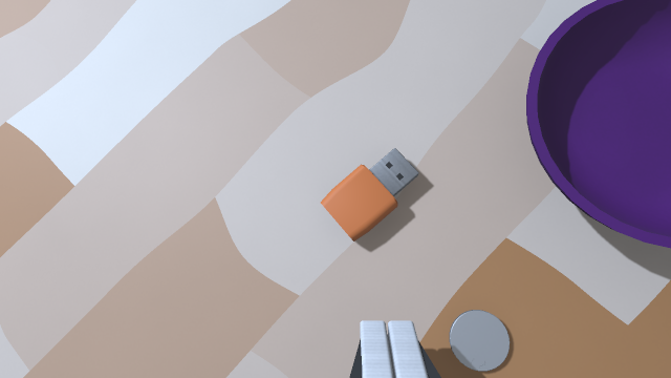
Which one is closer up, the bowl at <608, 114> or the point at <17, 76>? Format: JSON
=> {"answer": "bowl at <608, 114>"}
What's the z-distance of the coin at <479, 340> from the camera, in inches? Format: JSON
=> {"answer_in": 4.6}
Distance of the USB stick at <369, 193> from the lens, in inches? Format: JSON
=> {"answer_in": 4.9}
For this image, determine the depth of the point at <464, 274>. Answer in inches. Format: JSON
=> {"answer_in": 4.9}
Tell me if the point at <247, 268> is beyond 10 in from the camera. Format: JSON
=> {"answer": false}
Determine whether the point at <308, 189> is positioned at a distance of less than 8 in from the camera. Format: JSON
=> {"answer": true}
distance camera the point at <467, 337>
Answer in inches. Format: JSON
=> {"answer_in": 4.7}
